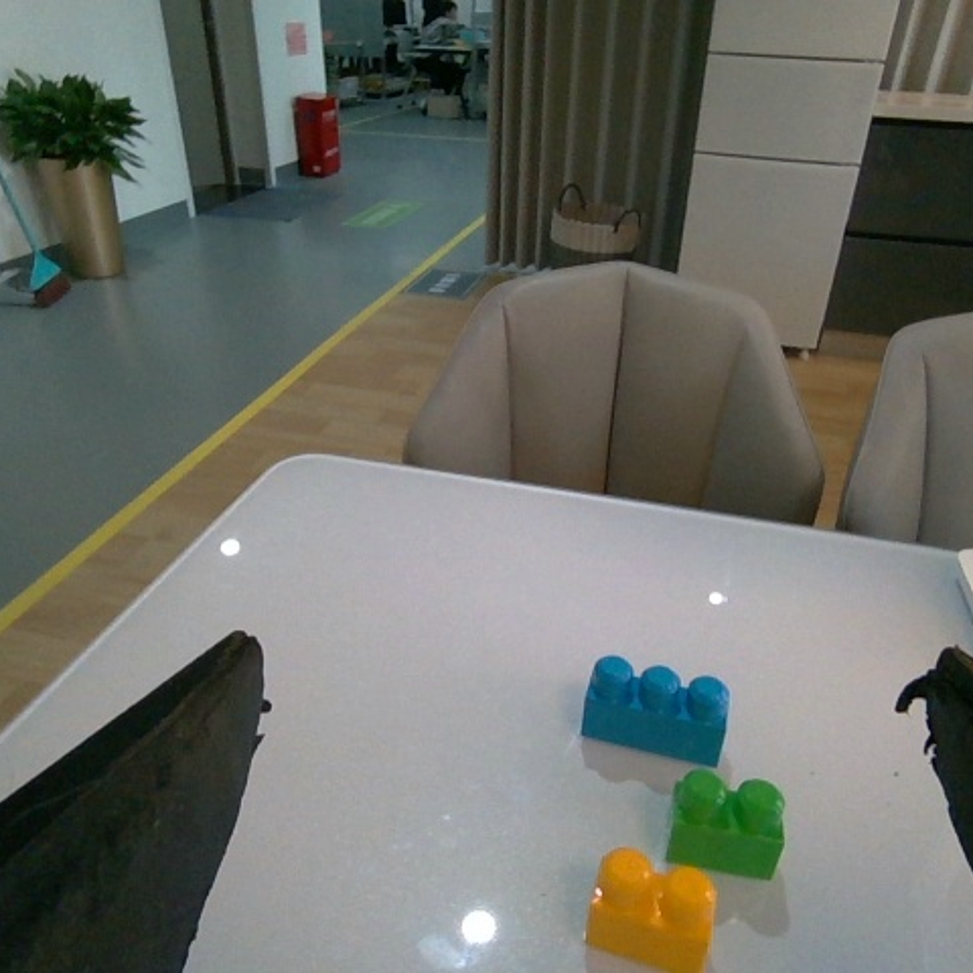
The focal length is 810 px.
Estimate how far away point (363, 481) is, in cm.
88.2
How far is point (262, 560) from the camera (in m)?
0.756
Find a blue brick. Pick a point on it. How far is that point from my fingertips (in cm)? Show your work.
Where the fingertips would meet: pixel (585, 668), depth ≈ 10.2 cm
Blue brick: pixel (653, 714), depth ≈ 53.6 cm
Ahead = object depth - fingertip depth = 53.6 - 10.2 = 43.4 cm
Right of the fingertips ≈ 8.4 cm
Down from the fingertips ≈ 12.2 cm
Distance = √(ahead² + right² + down²) = √(43.4² + 8.4² + 12.2²) = 45.9 cm
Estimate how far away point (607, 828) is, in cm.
50.8
